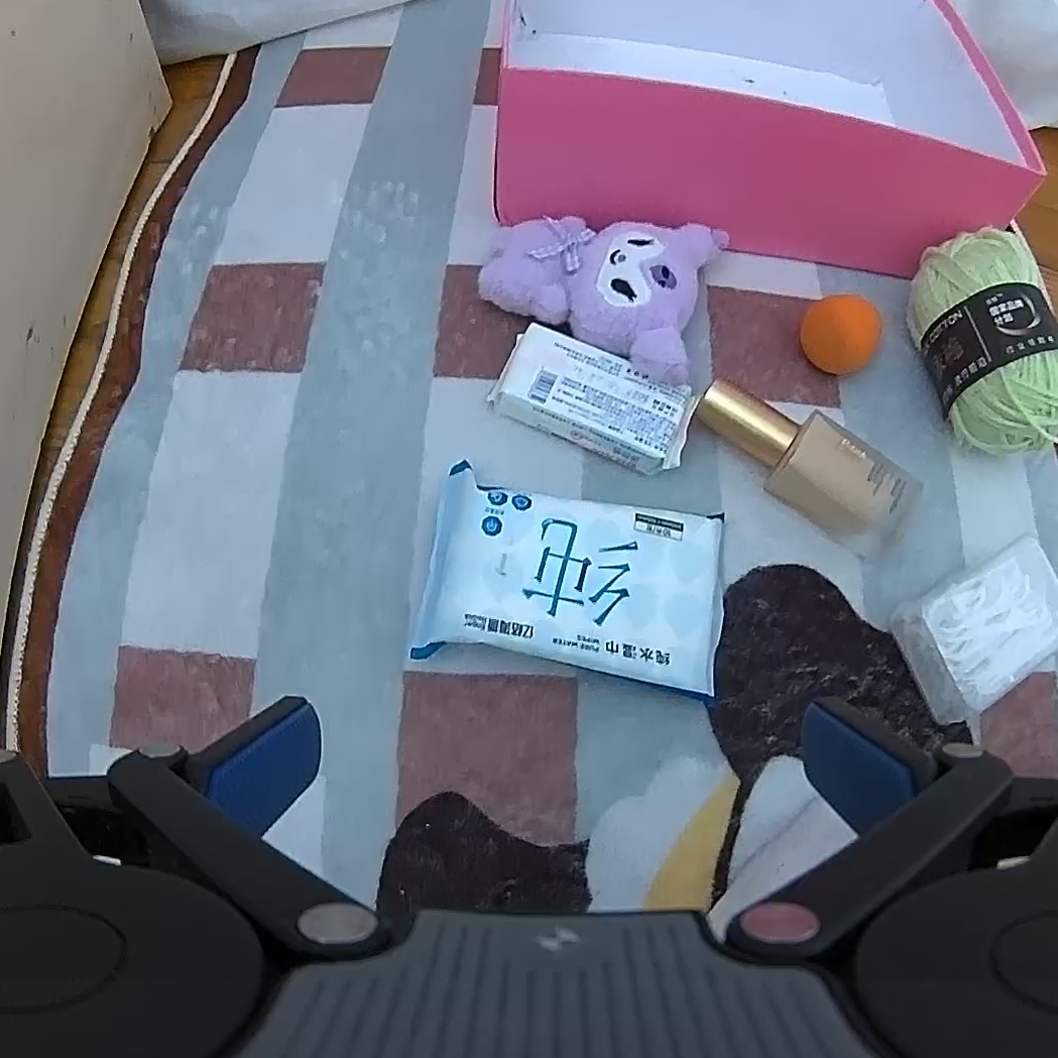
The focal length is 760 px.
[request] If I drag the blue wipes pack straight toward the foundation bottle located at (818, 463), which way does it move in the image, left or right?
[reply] right
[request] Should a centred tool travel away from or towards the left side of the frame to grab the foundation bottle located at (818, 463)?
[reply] away from
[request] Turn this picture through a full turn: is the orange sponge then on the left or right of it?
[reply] right
